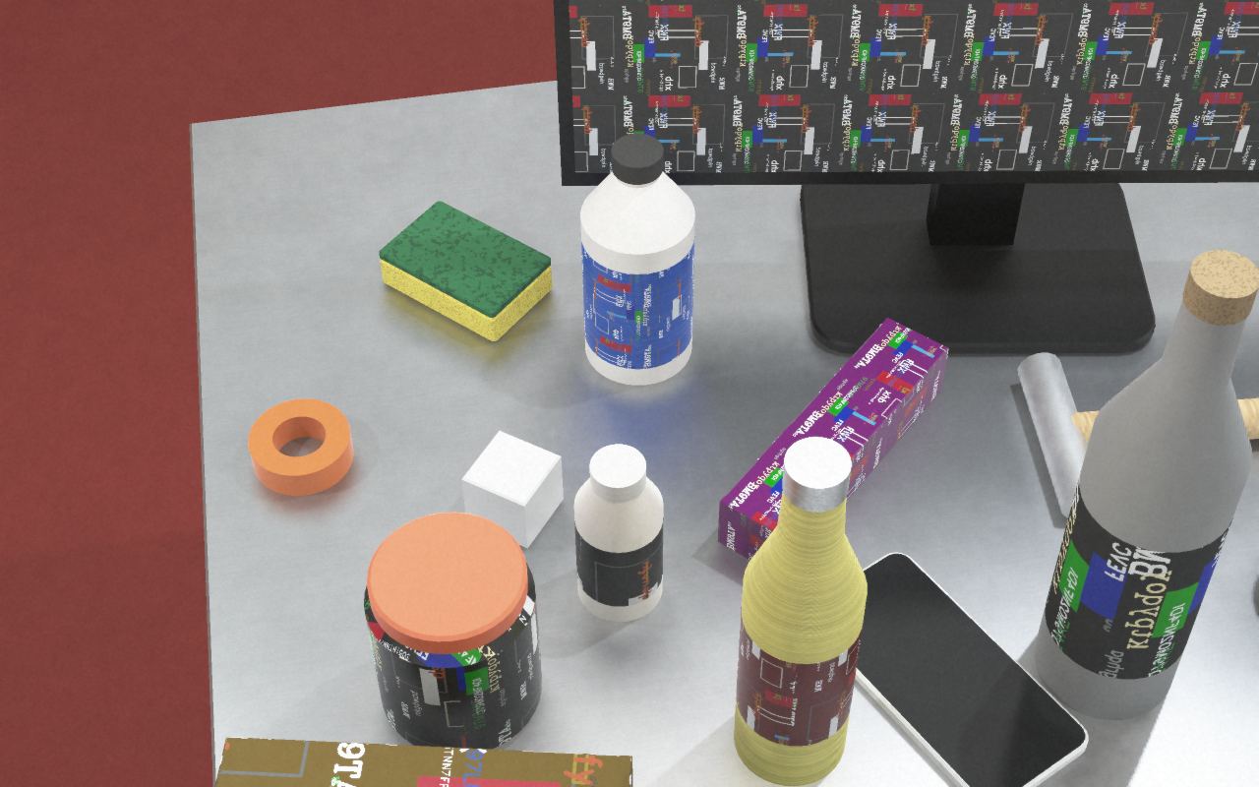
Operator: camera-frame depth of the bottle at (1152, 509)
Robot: 90.1 centimetres
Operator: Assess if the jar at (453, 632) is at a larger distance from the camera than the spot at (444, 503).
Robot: No
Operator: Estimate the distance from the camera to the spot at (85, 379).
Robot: 203.1 centimetres
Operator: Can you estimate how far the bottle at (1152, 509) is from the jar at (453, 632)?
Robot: 34.1 centimetres
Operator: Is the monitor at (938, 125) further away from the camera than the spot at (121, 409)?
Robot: No
